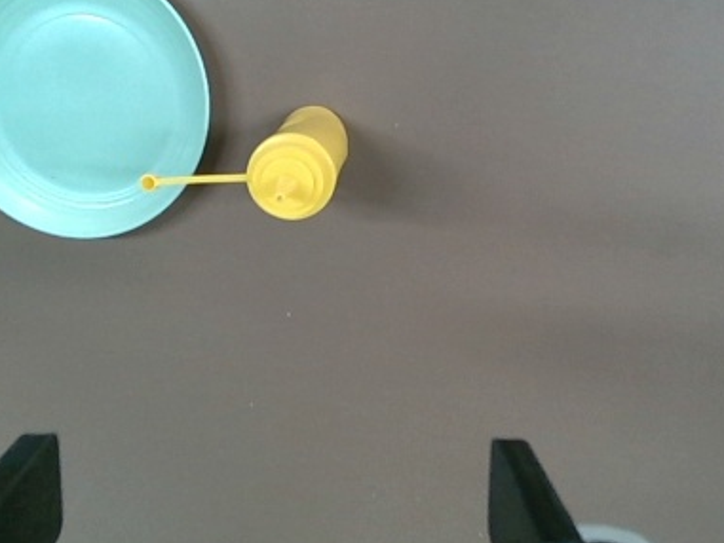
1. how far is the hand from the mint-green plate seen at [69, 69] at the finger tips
About 431mm from the mint-green plate seen at [69, 69].
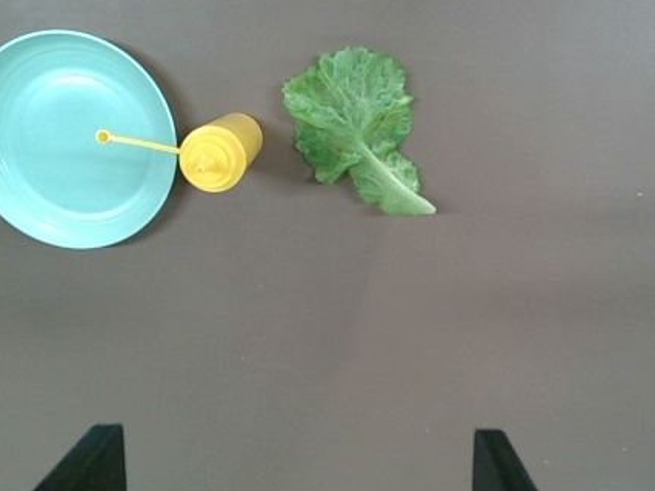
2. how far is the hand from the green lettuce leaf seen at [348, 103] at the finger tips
About 410mm from the green lettuce leaf seen at [348, 103].
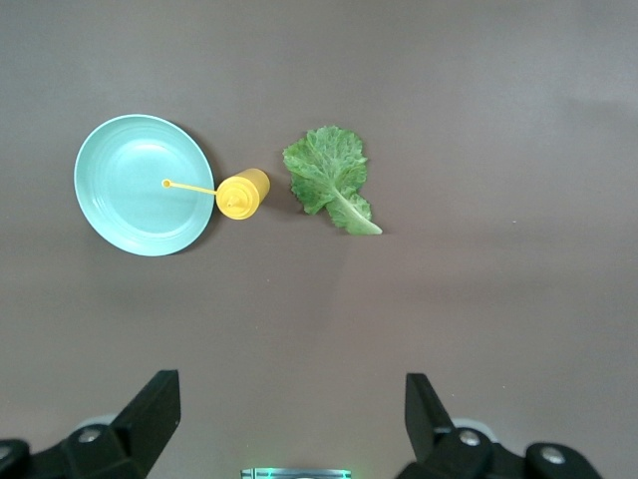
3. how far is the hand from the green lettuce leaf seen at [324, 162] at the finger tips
About 410mm from the green lettuce leaf seen at [324, 162].
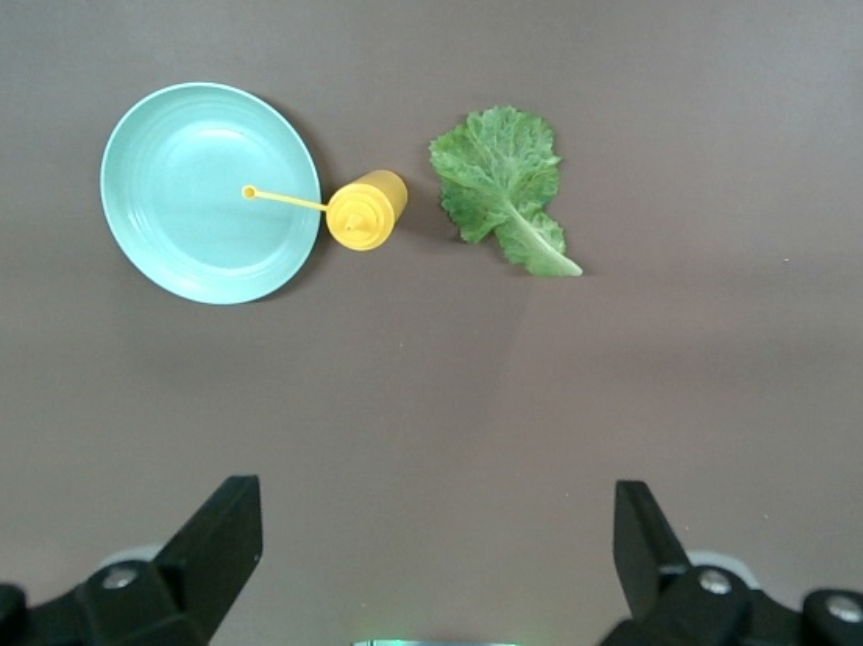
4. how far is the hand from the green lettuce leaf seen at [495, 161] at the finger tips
About 408mm from the green lettuce leaf seen at [495, 161].
